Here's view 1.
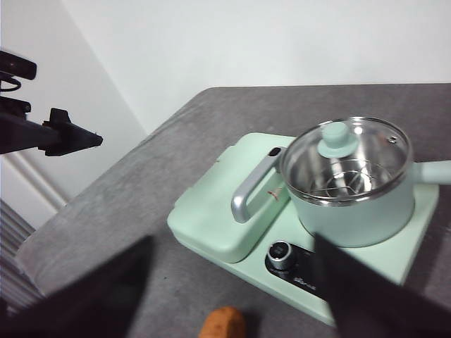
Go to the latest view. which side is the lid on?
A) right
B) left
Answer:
A)
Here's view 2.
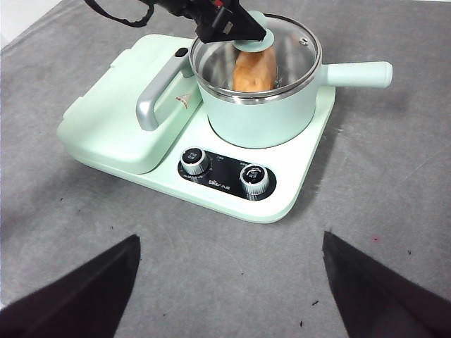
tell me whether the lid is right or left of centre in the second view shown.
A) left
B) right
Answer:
B)
